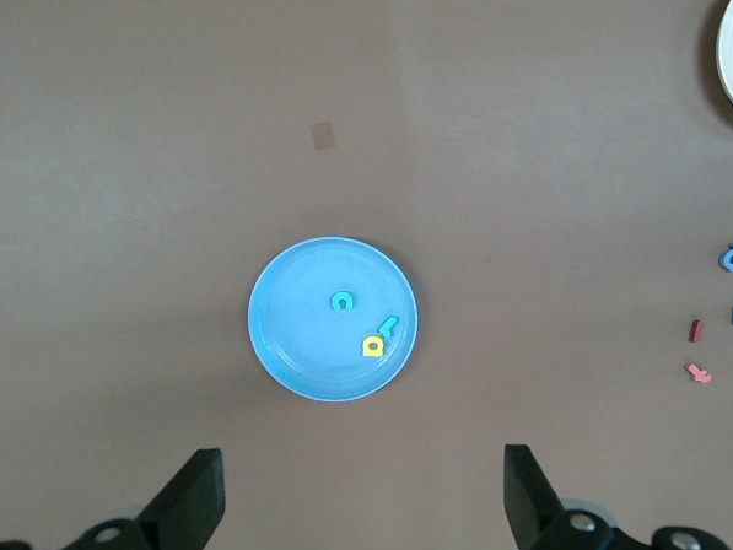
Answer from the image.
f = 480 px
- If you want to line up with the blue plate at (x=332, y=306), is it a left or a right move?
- Left for the blue plate at (x=332, y=306).
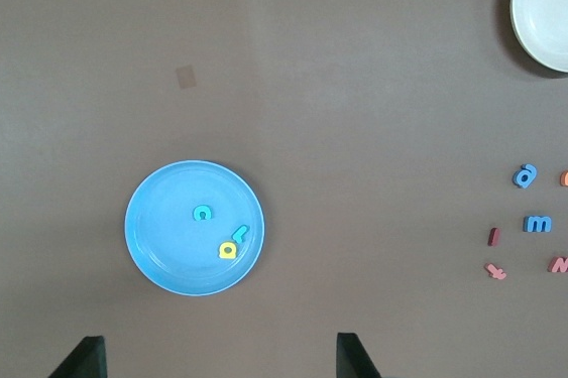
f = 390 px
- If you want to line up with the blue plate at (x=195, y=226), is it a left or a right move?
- Left for the blue plate at (x=195, y=226).
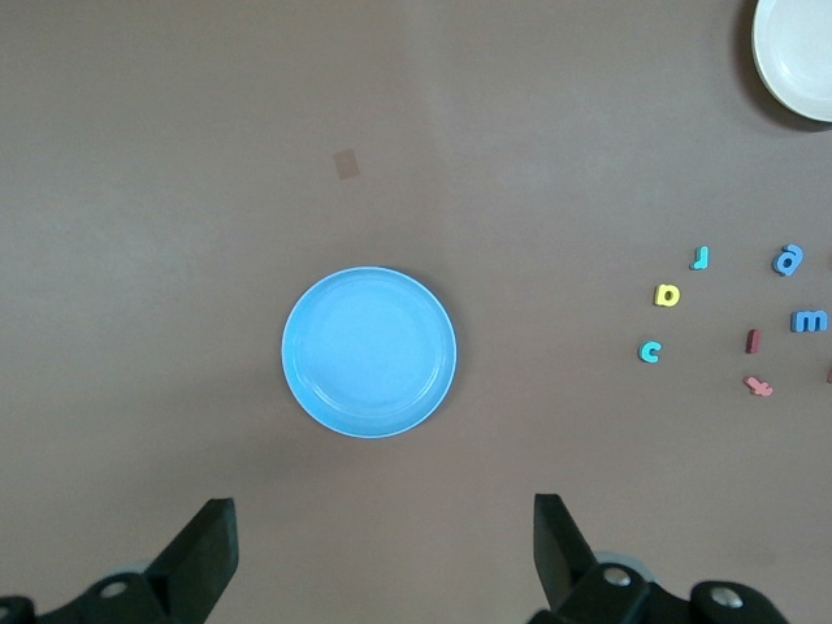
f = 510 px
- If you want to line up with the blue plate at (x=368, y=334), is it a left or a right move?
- Left for the blue plate at (x=368, y=334).
